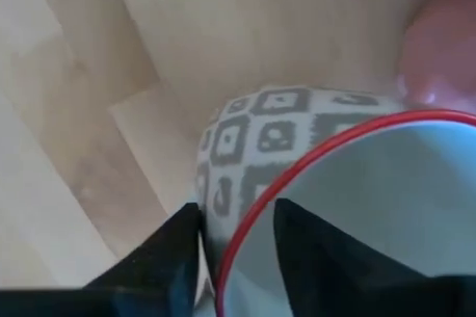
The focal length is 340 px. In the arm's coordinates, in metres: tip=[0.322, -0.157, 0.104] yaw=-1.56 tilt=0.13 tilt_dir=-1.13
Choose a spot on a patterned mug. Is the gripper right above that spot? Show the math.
Patterned mug: pixel (415, 176)
Going straight down, the gripper lands at: (233, 222)
Error right in the picture ≈ 0.066 m
Error up in the picture ≈ 0.012 m
Picture right, in the arm's axes = (cos(yaw), sin(yaw)) = (cos(-1.56), sin(-1.56)) = (0.011, -1.000)
Picture up, in the arm's axes = (-sin(yaw), cos(yaw)) = (1.000, 0.011)
Move = error right × picture right + error up × picture up = 0.066 × (0.011, -1.000) + 0.012 × (1.000, 0.011) = (0.013, -0.066) m
Goal = tip + move = (0.322, -0.157) + (0.013, -0.066) = (0.335, -0.223) m
Length of the move = √(0.013² + (-0.066)²) = 0.067 m
Lined up (within 0.02 m)? 0.067 ≥ 0.02, so no
